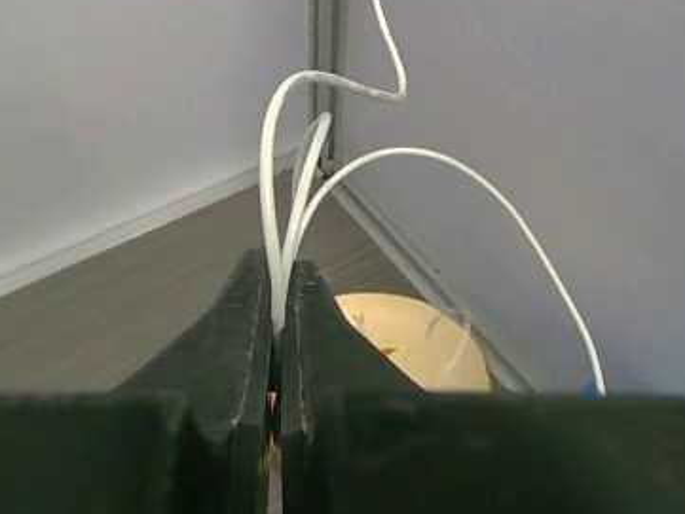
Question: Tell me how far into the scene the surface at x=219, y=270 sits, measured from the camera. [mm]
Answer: Roughly 752 millimetres from the viewpoint.

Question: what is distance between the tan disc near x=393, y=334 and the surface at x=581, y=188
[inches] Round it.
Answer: Approximately 9 inches.

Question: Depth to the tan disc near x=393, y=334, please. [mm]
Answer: About 698 millimetres from the camera.

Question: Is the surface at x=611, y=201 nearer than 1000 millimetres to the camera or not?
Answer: Yes.

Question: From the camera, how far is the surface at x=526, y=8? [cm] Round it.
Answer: The surface at x=526, y=8 sits about 54 centimetres away.

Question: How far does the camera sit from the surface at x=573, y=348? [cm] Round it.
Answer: The surface at x=573, y=348 sits about 67 centimetres away.

